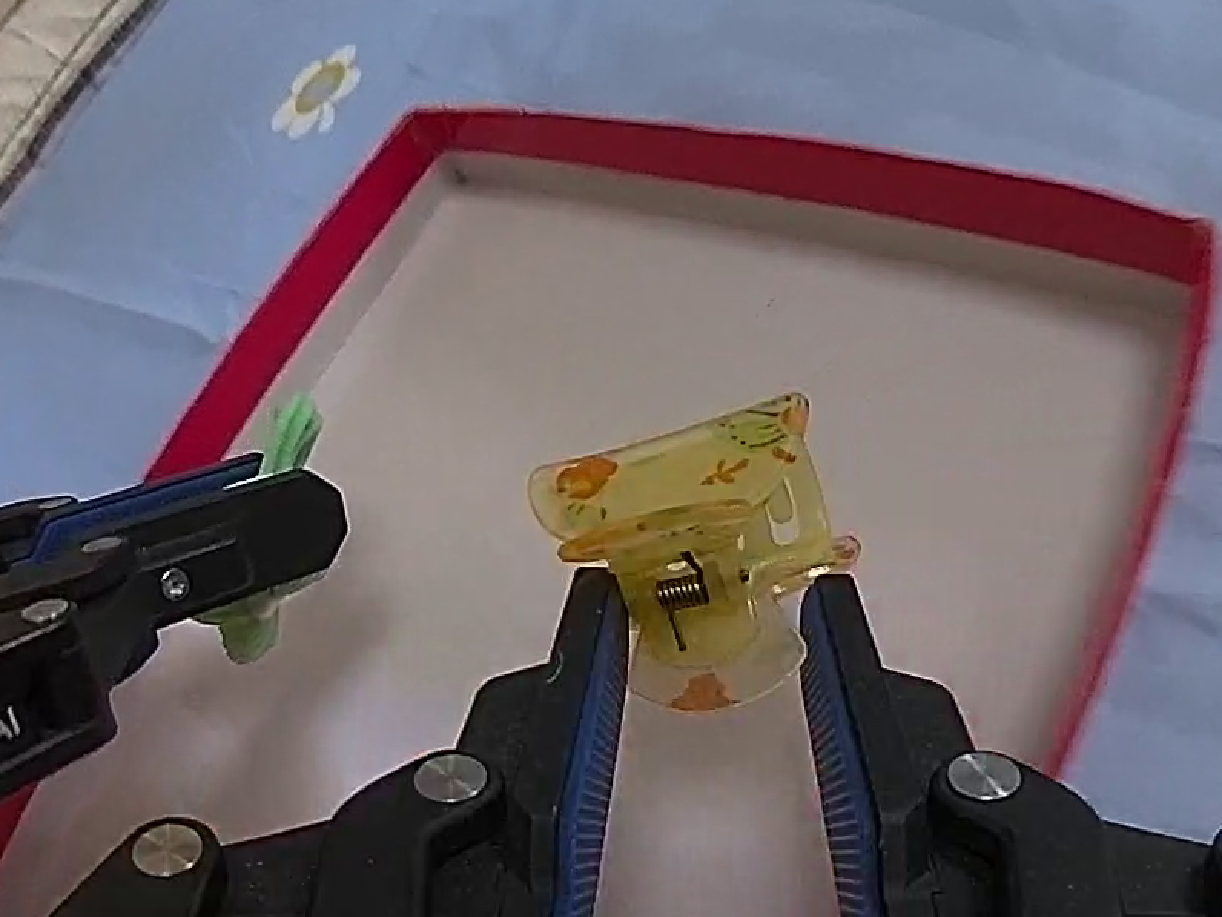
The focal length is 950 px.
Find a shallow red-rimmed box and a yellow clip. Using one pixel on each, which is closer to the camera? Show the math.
Shallow red-rimmed box: at (467, 205), depth ~ 25.6 cm
Yellow clip: at (705, 523), depth ~ 11.3 cm
Comparison: 11.3 < 25.6
Closer to the camera: yellow clip
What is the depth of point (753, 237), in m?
0.21
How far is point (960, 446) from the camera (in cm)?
16.6
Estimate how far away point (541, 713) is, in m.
0.09
